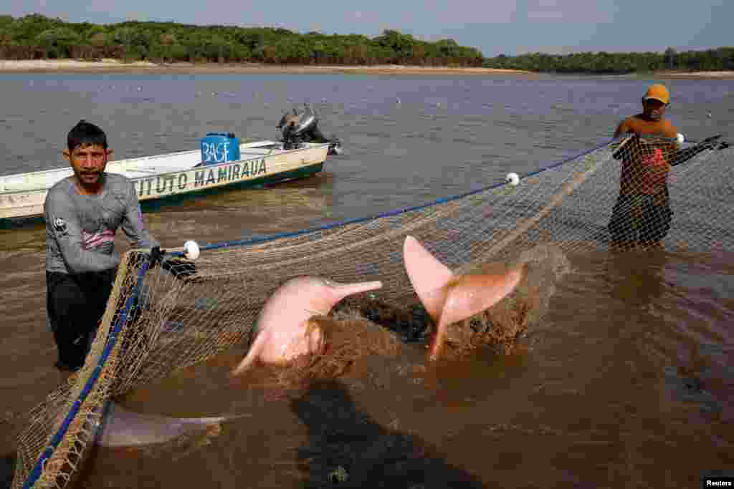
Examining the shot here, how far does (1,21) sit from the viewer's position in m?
66.6

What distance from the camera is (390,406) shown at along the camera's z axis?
448cm

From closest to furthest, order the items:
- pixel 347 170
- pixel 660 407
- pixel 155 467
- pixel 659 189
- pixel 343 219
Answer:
pixel 155 467
pixel 660 407
pixel 659 189
pixel 343 219
pixel 347 170

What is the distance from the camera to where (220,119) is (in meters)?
23.5

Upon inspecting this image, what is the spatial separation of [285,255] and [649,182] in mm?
4680

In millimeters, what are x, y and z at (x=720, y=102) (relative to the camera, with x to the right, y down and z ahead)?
(19653, -7925, 32438)

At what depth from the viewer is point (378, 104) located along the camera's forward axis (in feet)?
106

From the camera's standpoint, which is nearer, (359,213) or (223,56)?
(359,213)

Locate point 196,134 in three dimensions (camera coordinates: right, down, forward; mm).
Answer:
(-5595, -3613, 19109)

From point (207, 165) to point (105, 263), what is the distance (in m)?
7.05

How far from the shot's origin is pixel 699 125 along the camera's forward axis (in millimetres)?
21641

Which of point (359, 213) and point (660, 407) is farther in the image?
point (359, 213)

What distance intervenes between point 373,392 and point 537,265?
2278mm

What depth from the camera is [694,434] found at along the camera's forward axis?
4.13 metres

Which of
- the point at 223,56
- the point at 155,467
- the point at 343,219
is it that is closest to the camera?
the point at 155,467

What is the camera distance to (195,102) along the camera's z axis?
3042cm

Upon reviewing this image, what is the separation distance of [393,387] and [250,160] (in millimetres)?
7820

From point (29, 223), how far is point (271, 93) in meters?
30.9

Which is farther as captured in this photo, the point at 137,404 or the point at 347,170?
the point at 347,170

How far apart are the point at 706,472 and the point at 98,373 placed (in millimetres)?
3814

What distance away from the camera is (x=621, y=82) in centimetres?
6188

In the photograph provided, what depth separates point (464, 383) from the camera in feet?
15.9

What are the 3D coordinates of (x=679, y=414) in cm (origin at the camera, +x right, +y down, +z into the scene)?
(233, 127, 436)
